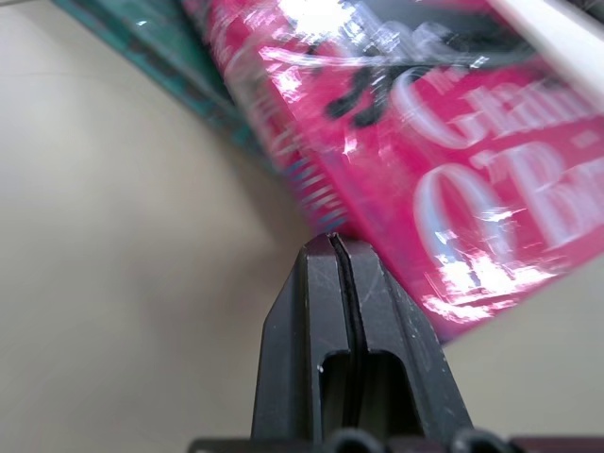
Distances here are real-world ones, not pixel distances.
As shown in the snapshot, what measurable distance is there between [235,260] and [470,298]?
0.074 m

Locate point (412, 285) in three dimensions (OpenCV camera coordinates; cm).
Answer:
(2.8, 1.5, 9.4)

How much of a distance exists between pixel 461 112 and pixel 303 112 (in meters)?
0.059

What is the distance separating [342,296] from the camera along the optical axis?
2.67 inches

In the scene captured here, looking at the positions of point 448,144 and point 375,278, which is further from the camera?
point 448,144

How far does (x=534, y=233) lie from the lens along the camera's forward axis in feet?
0.371

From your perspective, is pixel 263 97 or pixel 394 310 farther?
pixel 263 97

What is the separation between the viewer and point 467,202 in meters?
0.111

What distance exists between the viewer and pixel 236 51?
12.3cm

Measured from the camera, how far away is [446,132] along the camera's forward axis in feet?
0.400

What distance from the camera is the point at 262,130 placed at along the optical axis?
11.9cm

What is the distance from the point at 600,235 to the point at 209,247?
129 mm

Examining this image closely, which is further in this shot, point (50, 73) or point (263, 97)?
point (50, 73)

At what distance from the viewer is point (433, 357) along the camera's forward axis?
0.199 ft

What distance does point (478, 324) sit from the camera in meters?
0.095

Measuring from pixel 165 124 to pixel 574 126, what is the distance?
163mm

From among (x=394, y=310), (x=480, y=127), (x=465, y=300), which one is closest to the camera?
(x=394, y=310)

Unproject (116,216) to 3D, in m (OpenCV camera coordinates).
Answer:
(-0.062, -0.004, 0.124)

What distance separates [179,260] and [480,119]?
114mm

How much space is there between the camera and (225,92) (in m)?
0.146

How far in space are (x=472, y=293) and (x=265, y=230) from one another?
0.238 feet

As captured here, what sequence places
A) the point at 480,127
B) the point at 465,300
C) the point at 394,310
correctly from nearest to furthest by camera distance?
the point at 394,310 → the point at 465,300 → the point at 480,127

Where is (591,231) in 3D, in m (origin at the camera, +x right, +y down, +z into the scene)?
(0.094, 0.001, 0.119)
